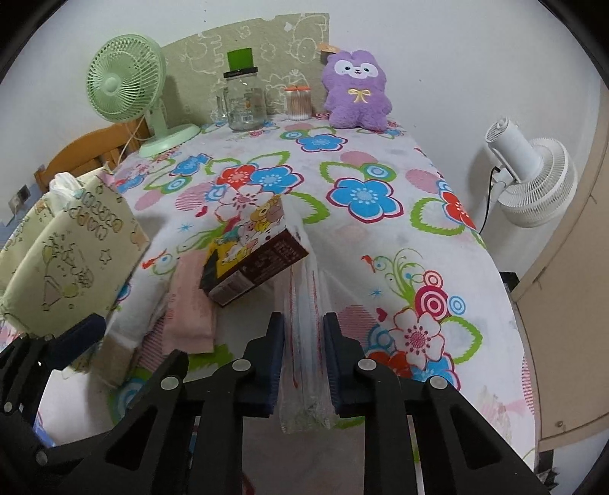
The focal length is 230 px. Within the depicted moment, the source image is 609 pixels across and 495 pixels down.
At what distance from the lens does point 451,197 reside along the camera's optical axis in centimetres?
23.9

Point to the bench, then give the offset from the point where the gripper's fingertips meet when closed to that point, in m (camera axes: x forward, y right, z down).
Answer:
[380,247], offset (0.058, 0.064, -0.047)

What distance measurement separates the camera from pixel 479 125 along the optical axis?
1.446 ft

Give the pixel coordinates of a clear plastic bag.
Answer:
[304,342]

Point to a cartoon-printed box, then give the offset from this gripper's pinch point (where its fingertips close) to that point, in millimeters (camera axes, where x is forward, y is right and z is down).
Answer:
[253,253], offset (-2, -28, -41)

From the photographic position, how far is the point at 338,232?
0.662 ft

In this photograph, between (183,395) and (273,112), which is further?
(273,112)

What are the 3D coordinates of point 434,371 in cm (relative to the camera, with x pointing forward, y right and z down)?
(11.7, 8.2, 6.9)

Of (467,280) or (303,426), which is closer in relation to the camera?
(303,426)

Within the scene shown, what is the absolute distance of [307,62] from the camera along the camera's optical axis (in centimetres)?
41.2

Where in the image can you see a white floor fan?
(533, 182)

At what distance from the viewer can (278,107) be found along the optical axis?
1.671 ft

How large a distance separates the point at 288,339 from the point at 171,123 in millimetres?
728

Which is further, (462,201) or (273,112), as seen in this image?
(462,201)

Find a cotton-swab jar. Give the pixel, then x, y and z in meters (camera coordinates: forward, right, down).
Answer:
(298, 102), at (0.430, -0.008, -0.346)

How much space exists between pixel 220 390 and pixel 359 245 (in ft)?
0.51

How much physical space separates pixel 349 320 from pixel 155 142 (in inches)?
23.25

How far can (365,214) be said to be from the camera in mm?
217

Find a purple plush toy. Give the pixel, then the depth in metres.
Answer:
[356,91], 0.359 metres

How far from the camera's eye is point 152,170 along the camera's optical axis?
0.36 meters

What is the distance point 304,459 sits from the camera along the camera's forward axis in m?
0.09

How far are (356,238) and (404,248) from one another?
4.2 centimetres

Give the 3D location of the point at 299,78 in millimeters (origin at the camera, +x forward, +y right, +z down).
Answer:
(446, -8, -446)
